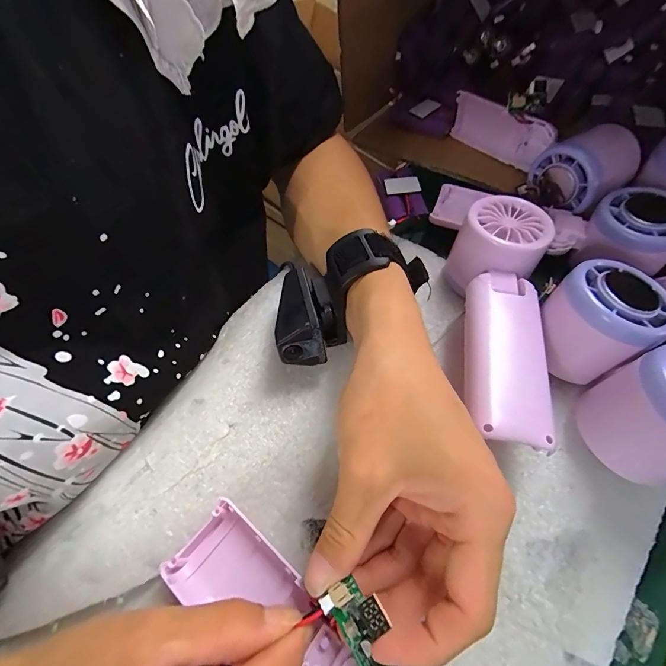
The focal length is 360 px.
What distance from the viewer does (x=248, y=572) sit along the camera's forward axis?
0.18 meters

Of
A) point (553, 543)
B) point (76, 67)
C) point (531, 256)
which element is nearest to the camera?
point (76, 67)

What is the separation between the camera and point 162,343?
0.22 meters

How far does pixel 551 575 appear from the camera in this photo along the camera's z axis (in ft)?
0.59

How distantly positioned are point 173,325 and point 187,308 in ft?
0.05

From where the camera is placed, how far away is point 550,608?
17.2 cm

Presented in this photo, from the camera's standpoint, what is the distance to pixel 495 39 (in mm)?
344

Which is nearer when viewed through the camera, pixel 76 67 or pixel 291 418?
pixel 76 67

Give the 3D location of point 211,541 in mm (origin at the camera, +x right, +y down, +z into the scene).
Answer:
(-63, 107, 184)

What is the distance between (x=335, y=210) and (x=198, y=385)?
152 mm

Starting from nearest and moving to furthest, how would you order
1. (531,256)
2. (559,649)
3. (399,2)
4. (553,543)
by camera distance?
(559,649) → (553,543) → (531,256) → (399,2)

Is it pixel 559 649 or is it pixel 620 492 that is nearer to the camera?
pixel 559 649

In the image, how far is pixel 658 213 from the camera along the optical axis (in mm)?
238

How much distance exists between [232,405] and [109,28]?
19.0 cm

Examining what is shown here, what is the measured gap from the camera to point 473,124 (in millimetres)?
343

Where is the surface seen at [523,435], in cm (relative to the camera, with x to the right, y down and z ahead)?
(9.1, 4.9, 17.0)

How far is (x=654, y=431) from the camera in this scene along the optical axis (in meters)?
0.16

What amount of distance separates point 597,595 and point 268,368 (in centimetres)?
21.2

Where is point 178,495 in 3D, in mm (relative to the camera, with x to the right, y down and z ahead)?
(-85, 90, 198)

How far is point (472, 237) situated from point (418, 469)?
6.12 inches

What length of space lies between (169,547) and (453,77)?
0.49 meters

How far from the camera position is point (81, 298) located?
166mm

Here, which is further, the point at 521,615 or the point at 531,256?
the point at 531,256
